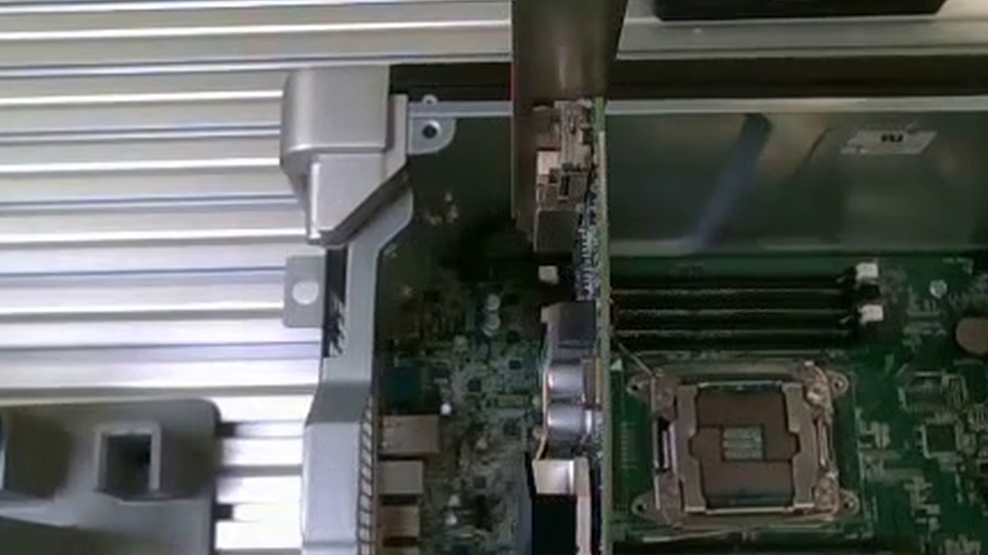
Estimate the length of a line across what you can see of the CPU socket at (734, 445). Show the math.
Actual span ~ 8.0 cm
Edges: (654, 449), (830, 442)
Span in the image = sqrt((830 - 654)**2 + (449 - 442)**2) = 176 px
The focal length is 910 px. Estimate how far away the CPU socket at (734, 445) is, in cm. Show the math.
Depth = focal length * actual span / span in the image = 910 * 8.0 / 176 = 41.4 cm
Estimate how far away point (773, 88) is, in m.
0.296
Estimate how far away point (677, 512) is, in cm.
40.5
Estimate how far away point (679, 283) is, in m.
0.429
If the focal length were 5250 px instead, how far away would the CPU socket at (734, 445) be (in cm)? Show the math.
Depth = focal length * actual span / span in the image = 5250 * 8.0 / 176 = 238.6 cm
